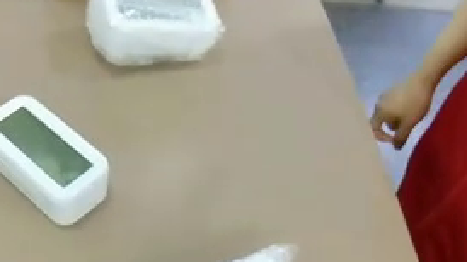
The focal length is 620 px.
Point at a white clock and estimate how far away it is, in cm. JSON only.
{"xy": [38, 152], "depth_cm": 59.5}
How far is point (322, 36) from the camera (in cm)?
78.8
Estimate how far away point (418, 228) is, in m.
0.782
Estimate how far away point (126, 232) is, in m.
0.605
